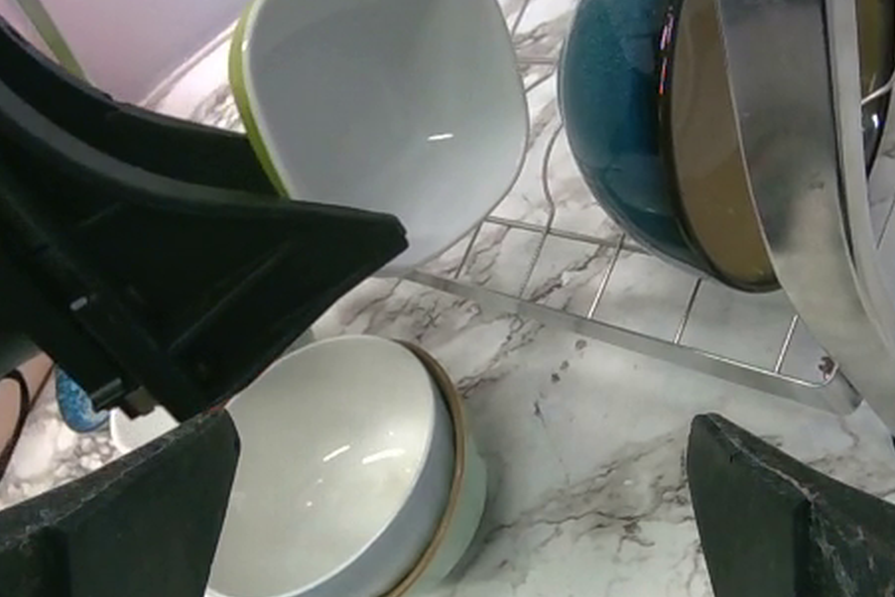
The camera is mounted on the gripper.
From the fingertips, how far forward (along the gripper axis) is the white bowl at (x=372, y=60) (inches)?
6.0
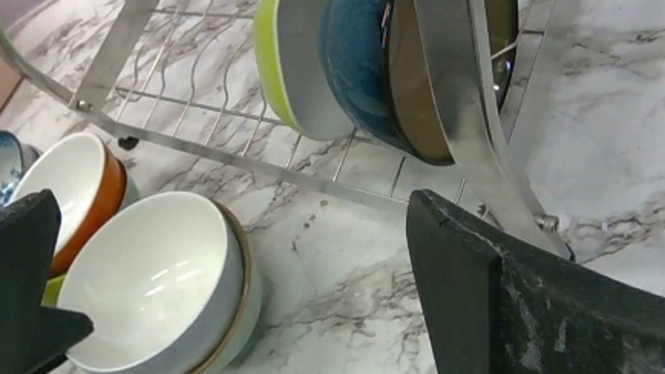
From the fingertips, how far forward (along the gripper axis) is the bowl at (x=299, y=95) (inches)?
5.8
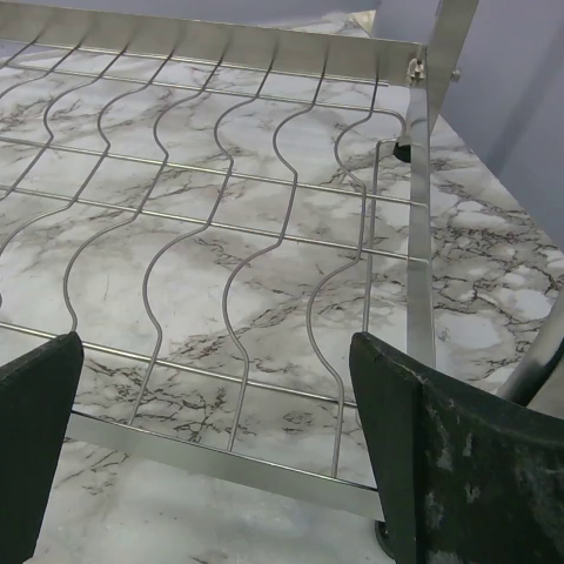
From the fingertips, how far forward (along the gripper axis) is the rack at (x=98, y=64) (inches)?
14.3
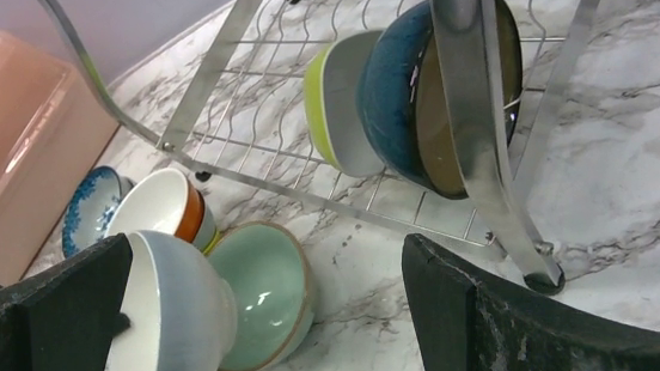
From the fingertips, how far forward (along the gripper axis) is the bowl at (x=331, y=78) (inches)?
6.7
